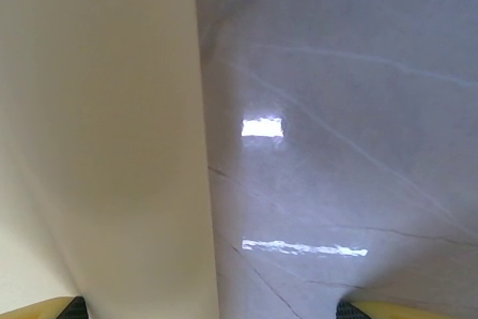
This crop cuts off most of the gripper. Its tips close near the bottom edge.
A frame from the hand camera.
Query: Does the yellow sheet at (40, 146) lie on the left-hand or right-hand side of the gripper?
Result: left
